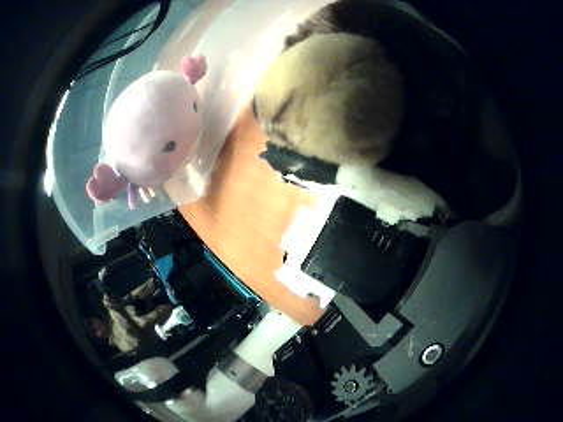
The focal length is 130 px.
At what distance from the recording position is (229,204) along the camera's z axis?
0.160m

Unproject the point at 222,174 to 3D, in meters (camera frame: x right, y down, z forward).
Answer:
(-0.068, -0.040, 0.153)

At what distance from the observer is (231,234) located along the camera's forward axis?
178 mm

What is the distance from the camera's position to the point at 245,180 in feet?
0.439

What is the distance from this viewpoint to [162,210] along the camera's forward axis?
13.6cm

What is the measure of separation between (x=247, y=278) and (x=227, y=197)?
132 millimetres

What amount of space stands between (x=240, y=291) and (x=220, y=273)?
0.082 metres

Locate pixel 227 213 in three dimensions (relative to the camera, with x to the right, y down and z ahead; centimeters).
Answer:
(-6.6, 0.8, 16.8)

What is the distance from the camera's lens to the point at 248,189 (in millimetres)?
134

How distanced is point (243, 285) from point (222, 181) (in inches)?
10.42

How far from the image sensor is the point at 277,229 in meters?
0.129

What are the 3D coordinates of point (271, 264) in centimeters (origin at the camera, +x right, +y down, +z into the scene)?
(-0.7, 6.8, 14.9)

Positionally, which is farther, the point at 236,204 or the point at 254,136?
the point at 236,204

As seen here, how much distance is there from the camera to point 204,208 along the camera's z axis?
20.3 centimetres

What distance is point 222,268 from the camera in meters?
0.329

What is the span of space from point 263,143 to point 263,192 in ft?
0.149

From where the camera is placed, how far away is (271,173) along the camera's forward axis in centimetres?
11.4

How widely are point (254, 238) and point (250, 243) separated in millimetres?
12

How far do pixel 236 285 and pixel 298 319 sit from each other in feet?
0.699
